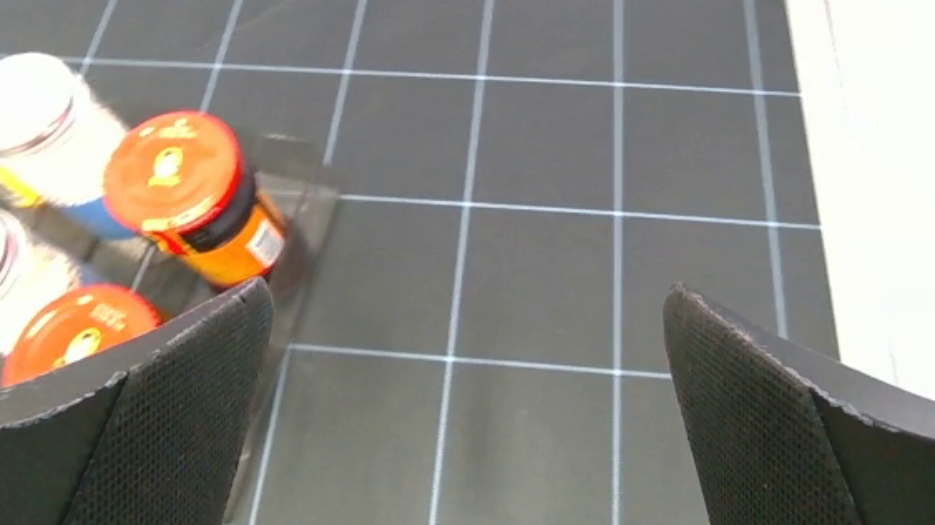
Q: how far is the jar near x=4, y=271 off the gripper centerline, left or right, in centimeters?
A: left: 20.7 centimeters
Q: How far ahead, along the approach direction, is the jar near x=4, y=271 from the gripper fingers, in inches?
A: about 3.2 inches
